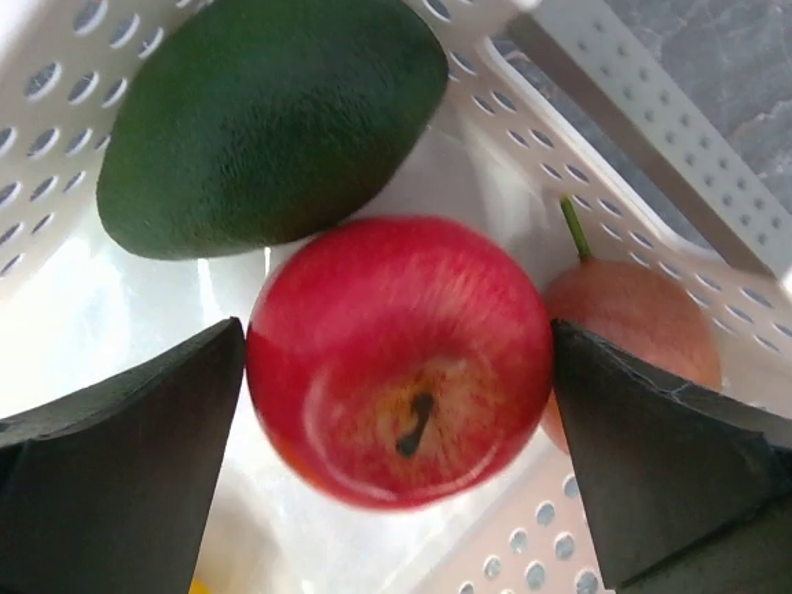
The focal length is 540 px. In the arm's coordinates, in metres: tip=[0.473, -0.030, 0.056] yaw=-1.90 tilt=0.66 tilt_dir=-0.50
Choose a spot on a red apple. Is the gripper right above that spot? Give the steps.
Red apple: at (399, 367)
Where the gripper would land: (394, 326)
Gap right in the picture ~ -0.003 m
Gap up in the picture ~ 0.003 m
Picture right, in the arm's axes = (cos(yaw), sin(yaw)) = (cos(-1.90), sin(-1.90)) = (-0.323, -0.946)
Picture up, in the arm's axes = (-sin(yaw), cos(yaw)) = (0.946, -0.323)
Move = gap right * picture right + gap up * picture up = -0.003 * (-0.323, -0.946) + 0.003 * (0.946, -0.323) = (0.004, 0.002) m
Target = tip + move = (0.473, -0.030) + (0.004, 0.002) = (0.477, -0.028) m
Distance to move = sqrt(0.004**2 + 0.002**2) = 0.004 m
Lined up (within 0.02 m)? 0.004 < 0.02, so yes
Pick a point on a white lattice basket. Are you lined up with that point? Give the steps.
White lattice basket: at (61, 311)
Where the gripper would land: (394, 326)
Gap right in the picture ~ -0.105 m
Gap up in the picture ~ -0.005 m, ignoring height (the point only appears above the landing spot because of the viewpoint)
Picture right, in the arm's axes = (cos(yaw), sin(yaw)) = (cos(-1.90), sin(-1.90)) = (-0.323, -0.946)
Picture up, in the arm's axes = (-sin(yaw), cos(yaw)) = (0.946, -0.323)
Move = gap right * picture right + gap up * picture up = -0.105 * (-0.323, -0.946) + (-0.005) * (0.946, -0.323) = (0.029, 0.101) m
Target = tip + move = (0.473, -0.030) + (0.029, 0.101) = (0.502, 0.071) m
Distance to move = sqrt(0.029**2 + 0.101**2) = 0.105 m
Lined up (within 0.02 m)? 0.105 >= 0.02, so no
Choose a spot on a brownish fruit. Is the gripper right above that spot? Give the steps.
Brownish fruit: at (629, 304)
Where the gripper would land: (394, 326)
Gap right in the picture ~ 0.067 m
Gap up in the picture ~ 0.005 m
Picture right, in the arm's axes = (cos(yaw), sin(yaw)) = (cos(-1.90), sin(-1.90)) = (-0.323, -0.946)
Picture up, in the arm's axes = (-sin(yaw), cos(yaw)) = (0.946, -0.323)
Move = gap right * picture right + gap up * picture up = 0.067 * (-0.323, -0.946) + 0.005 * (0.946, -0.323) = (-0.017, -0.065) m
Target = tip + move = (0.473, -0.030) + (-0.017, -0.065) = (0.456, -0.095) m
Distance to move = sqrt((-0.017)**2 + (-0.065)**2) = 0.067 m
Lined up (within 0.02 m)? 0.067 >= 0.02, so no
